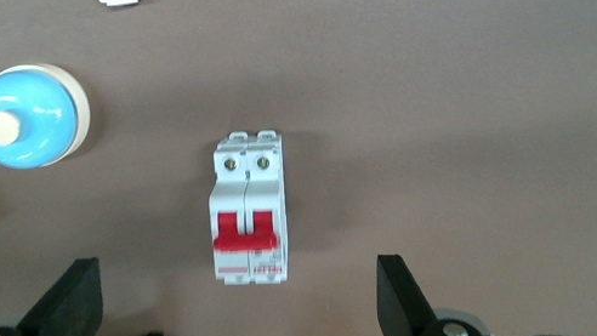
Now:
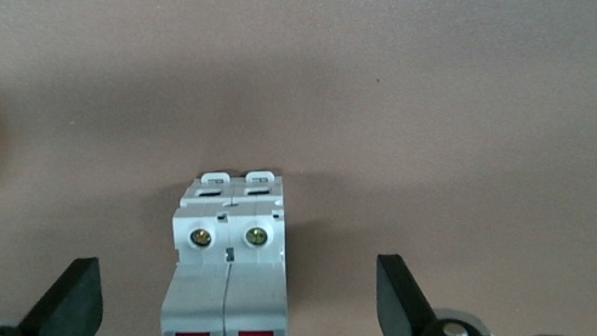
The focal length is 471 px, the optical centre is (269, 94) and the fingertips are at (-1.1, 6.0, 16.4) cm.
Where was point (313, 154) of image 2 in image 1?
[301, 119]
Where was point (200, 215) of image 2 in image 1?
[230, 151]
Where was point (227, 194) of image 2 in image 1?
[245, 142]
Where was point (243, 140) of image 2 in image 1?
[255, 111]
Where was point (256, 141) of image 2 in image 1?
[264, 112]
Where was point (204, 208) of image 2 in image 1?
[232, 149]
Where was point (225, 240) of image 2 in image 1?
[244, 166]
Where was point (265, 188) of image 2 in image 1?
[269, 141]
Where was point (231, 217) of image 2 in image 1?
[248, 152]
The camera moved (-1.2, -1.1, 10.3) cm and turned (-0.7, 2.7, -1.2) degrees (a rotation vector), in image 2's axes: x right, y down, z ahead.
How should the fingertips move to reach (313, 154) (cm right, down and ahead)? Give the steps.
Match in image 1: (301, 119)
Lens distortion: small
Without the rotation = (301, 119) rotated by (0.7, -2.7, 1.2) degrees = (278, 114)
Shift in y = 114 − 154 = -40 px
Pixels from centre = 114 − 94 = 20 px
Depth = (focal length × move down − pixels from centre × move ahead) ÷ shift = (471 × (-1.1) − 20 × 10.3) ÷ (-40) = (-518.1 − 206) ÷ (-40) = -724.1 ÷ (-40) = 18.1 cm
Right of the camera = (x − centre x) × depth ÷ focal length = (313 − 269) × 18.1 ÷ 471 = 1.7 cm
Down from the camera = (y − centre y) × depth ÷ focal length = (154 − 94) × 18.1 ÷ 471 = 2.3 cm
From the fingertips = (right, down, depth) − fingertips = (1.7, 2.3, 18.1) − (-1.1, 6.0, 16.4) = (2.8, -3.7, 1.7) cm
Between the fingers? no
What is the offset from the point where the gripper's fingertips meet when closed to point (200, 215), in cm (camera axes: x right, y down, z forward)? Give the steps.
Match in image 1: (230, 151)
Lens distortion: small
Without the rotation = (230, 151) rotated by (0.7, -2.7, 1.2) degrees = (206, 144)
Shift in y = 144 − 215 = -71 px
Pixels from centre = 144 − 94 = 50 px
Depth = (focal length × move down − pixels from centre × move ahead) ÷ shift = (471 × (-1.1) − 50 × 10.3) ÷ (-71) = (-518.1 − 515) ÷ (-71) = -1033.1 ÷ (-71) = 14.6 cm
Right of the camera = (x − centre x) × depth ÷ focal length = (200 − 269) × 14.6 ÷ 471 = -2.1 cm
Down from the camera = (y − centre y) × depth ÷ focal length = (215 − 94) × 14.6 ÷ 471 = 3.8 cm
From the fingertips = (right, down, depth) − fingertips = (-2.1, 3.8, 14.6) − (-1.1, 6.0, 16.4) = (-1.0, -2.2, -1.8) cm
Between the fingers? no
